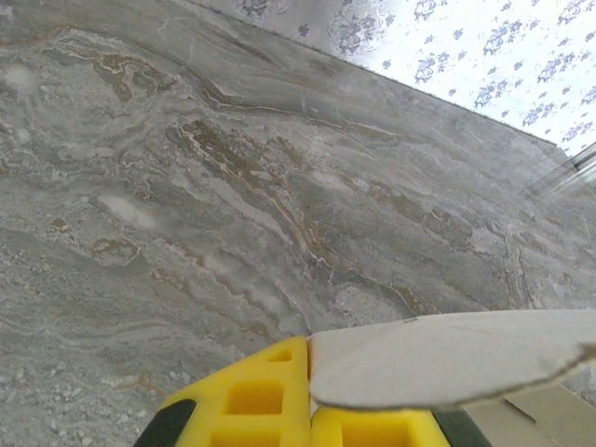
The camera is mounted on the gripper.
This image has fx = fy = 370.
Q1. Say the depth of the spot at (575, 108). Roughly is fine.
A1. 23 in, roughly.

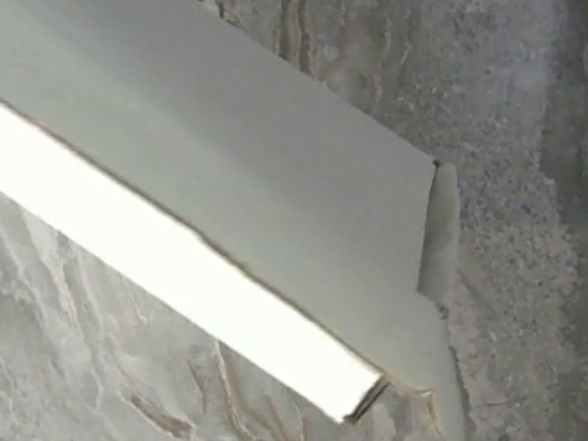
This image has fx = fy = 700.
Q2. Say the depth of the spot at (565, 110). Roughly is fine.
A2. 10 in, roughly.

